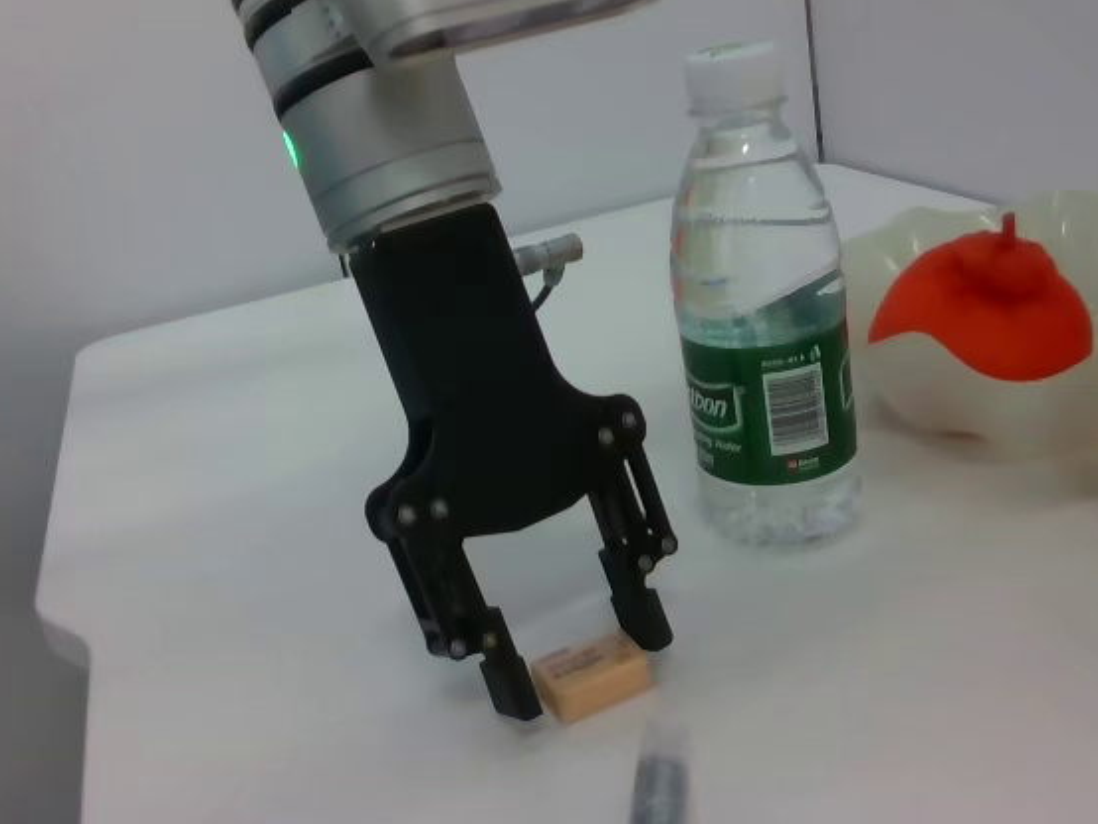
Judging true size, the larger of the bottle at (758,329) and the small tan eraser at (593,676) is the bottle.
